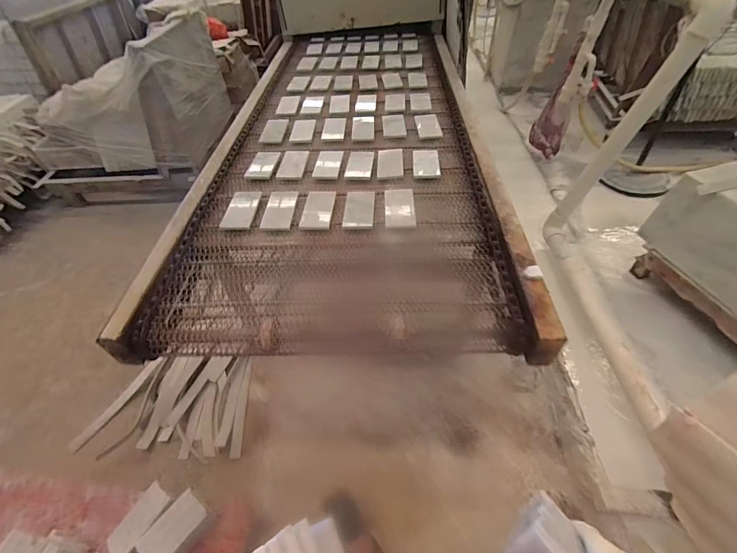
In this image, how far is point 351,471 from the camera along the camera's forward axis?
3.818 ft

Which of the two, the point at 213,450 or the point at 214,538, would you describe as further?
the point at 213,450

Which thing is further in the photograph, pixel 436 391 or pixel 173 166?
pixel 173 166

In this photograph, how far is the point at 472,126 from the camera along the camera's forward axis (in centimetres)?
117.4

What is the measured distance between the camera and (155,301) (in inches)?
29.42

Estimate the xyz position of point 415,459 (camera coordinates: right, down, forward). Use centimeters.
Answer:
(15.7, 61.1, 117.2)

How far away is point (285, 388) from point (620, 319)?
4.831 feet

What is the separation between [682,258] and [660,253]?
87 mm

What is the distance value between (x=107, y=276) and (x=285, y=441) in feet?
4.02

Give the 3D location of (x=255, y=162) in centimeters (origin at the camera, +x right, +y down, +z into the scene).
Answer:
(-34.1, -34.2, 106.2)

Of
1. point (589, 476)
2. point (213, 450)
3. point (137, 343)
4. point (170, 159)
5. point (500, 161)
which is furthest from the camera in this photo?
point (500, 161)

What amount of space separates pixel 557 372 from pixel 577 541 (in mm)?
940

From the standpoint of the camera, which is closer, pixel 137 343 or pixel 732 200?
pixel 137 343

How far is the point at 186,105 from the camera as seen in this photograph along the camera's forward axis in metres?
1.87

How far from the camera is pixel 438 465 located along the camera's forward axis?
1145 mm

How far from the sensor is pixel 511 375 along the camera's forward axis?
1312 mm

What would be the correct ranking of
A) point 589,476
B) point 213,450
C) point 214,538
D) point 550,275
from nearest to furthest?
1. point 214,538
2. point 589,476
3. point 213,450
4. point 550,275

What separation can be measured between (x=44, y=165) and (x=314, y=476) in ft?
7.39

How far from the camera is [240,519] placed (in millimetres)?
939

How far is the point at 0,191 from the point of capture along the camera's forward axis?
1.83 metres

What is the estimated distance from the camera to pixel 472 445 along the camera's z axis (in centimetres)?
116.5

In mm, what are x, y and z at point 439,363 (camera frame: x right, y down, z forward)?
(279, 341, 1381)

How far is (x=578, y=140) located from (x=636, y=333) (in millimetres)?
1451
